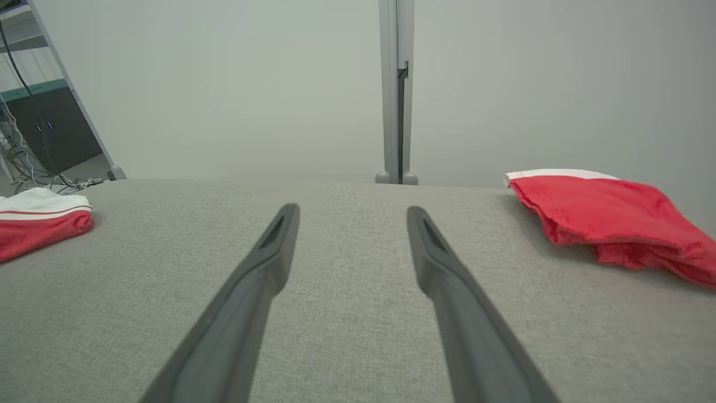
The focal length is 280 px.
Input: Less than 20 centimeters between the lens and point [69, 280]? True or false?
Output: false
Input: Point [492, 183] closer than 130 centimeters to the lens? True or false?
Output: true
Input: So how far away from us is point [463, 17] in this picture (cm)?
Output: 49.4 centimeters
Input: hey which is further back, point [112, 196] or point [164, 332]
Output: point [112, 196]
